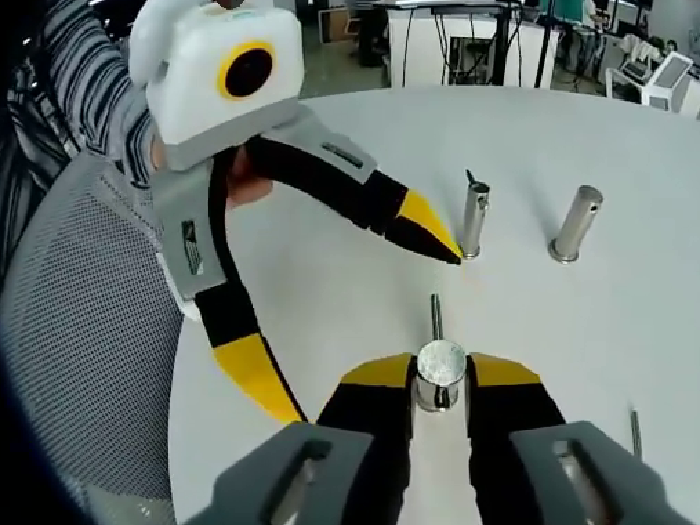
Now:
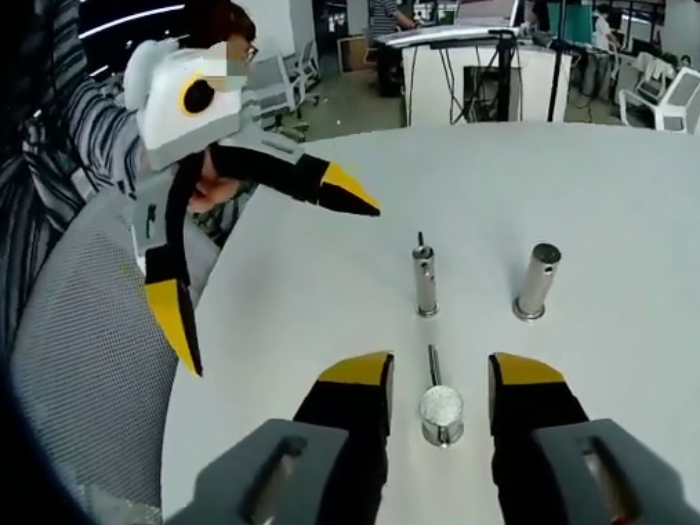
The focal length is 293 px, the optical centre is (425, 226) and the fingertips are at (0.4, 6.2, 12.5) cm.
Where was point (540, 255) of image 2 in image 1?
[586, 195]
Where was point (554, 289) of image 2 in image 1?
[590, 232]
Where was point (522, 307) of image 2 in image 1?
[558, 249]
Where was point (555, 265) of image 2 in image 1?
[598, 206]
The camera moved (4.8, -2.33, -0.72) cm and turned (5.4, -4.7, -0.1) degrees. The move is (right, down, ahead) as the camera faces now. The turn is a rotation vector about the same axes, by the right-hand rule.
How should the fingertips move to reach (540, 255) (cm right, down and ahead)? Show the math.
Same point in image 1: (586, 195)
Lens distortion: too large to triangulate
Depth ≈ 17.7 cm
Right of the camera ≈ 7.4 cm
Down from the camera ≈ 1.8 cm
From the fingertips = (right, down, depth) − fingertips = (7.4, 1.8, 17.7) − (0.4, 6.2, 12.5) = (7.0, -4.4, 5.2) cm
Would the fingertips close on that exact spot? no
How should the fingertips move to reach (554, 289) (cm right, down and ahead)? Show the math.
Same point in image 1: (590, 232)
Lens distortion: too large to triangulate
Depth ≈ 23.0 cm
Right of the camera ≈ 11.1 cm
Down from the camera ≈ 5.4 cm
From the fingertips = (right, down, depth) − fingertips = (11.1, 5.4, 23.0) − (0.4, 6.2, 12.5) = (10.7, -0.8, 10.5) cm
Would the fingertips close on that exact spot? no
